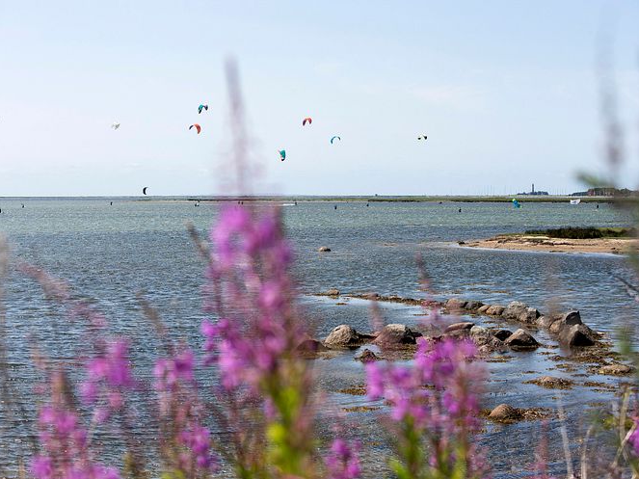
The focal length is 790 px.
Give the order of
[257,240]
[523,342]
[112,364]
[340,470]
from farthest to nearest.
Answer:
[523,342], [340,470], [112,364], [257,240]

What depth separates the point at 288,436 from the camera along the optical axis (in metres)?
1.81

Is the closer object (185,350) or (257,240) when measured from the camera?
(257,240)

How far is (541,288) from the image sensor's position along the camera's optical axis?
40.8 metres

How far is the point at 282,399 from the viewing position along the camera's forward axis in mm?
1780

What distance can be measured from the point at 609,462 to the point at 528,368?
17.5 metres

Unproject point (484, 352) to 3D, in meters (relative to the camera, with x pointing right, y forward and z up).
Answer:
(4.50, 21.52, -3.08)

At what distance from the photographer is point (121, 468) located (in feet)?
41.6

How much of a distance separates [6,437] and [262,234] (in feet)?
48.1

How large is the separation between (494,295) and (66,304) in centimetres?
3623

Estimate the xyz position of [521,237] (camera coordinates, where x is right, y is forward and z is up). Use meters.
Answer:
(19.00, 74.04, 0.18)

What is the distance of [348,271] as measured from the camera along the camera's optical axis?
50.2 meters

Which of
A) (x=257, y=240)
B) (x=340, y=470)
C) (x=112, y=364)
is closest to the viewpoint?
(x=257, y=240)

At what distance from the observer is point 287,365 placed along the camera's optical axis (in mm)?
1777

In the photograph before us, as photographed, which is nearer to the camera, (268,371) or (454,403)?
(268,371)

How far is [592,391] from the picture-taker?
18.4m

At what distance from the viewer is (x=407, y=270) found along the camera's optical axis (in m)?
50.7

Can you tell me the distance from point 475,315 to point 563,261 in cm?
2595

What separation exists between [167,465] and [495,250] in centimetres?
6507

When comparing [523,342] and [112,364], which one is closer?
[112,364]

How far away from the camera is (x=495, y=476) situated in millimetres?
12502

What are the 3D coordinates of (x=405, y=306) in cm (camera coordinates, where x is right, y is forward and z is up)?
(370, 3395, -287)

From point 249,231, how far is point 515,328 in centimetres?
2765
